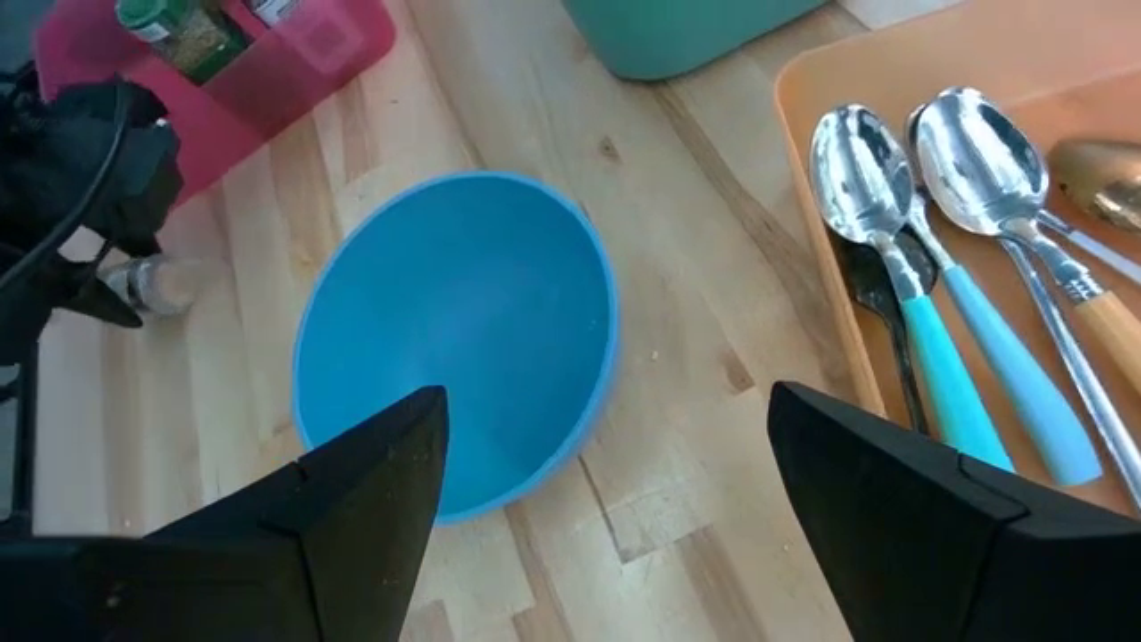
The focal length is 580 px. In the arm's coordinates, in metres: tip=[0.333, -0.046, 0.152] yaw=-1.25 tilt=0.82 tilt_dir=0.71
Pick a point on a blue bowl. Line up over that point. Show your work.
Blue bowl: at (466, 300)
Going straight down, the gripper lands at: (735, 492)
Gap right in the image ≈ -0.124 m
Gap up in the image ≈ 0.099 m
Image right, in the arm's axes = (cos(yaw), sin(yaw)) = (cos(-1.25), sin(-1.25)) = (0.315, -0.949)
Image up, in the arm's axes = (-sin(yaw), cos(yaw)) = (0.949, 0.315)
Move = gap right × image right + gap up × image up = -0.124 × (0.315, -0.949) + 0.099 × (0.949, 0.315) = (0.055, 0.149) m
Goal = tip + move = (0.333, -0.046) + (0.055, 0.149) = (0.388, 0.103) m
Distance to move = √(0.055² + 0.149²) = 0.159 m
Already lined up (within 0.02 m)? 0.159 ≥ 0.02, so no
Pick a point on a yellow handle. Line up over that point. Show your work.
Yellow handle: at (1102, 312)
Going straight down, the gripper lands at: (735, 492)
Gap right in the image ≈ 0.142 m
Gap up in the image ≈ 0.059 m
Image right, in the arm's axes = (cos(yaw), sin(yaw)) = (cos(-1.25), sin(-1.25)) = (0.315, -0.949)
Image up, in the arm's axes = (-sin(yaw), cos(yaw)) = (0.949, 0.315)
Move = gap right × image right + gap up × image up = 0.142 × (0.315, -0.949) + 0.059 × (0.949, 0.315) = (0.101, -0.116) m
Goal = tip + move = (0.333, -0.046) + (0.101, -0.116) = (0.434, -0.162) m
Distance to move = √(0.101² + (-0.116)²) = 0.154 m
Already lined up (within 0.02 m)? 0.154 ≥ 0.02, so no
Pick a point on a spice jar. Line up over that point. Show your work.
Spice jar: at (188, 32)
Going straight down, the gripper lands at: (735, 492)
Gap right in the image ≈ -0.287 m
Gap up in the image ≈ 0.275 m
Image right, in the arm's axes = (cos(yaw), sin(yaw)) = (cos(-1.25), sin(-1.25)) = (0.315, -0.949)
Image up, in the arm's axes = (-sin(yaw), cos(yaw)) = (0.949, 0.315)
Move = gap right × image right + gap up × image up = -0.287 × (0.315, -0.949) + 0.275 × (0.949, 0.315) = (0.171, 0.359) m
Goal = tip + move = (0.333, -0.046) + (0.171, 0.359) = (0.504, 0.313) m
Distance to move = √(0.171² + 0.359²) = 0.398 m
Already lined up (within 0.02 m)? 0.398 ≥ 0.02, so no
